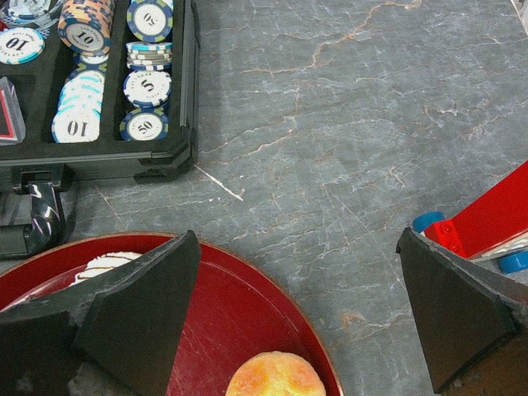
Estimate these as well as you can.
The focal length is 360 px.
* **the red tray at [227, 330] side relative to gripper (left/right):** left
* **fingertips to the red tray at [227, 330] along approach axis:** 1 cm
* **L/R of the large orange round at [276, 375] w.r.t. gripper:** left
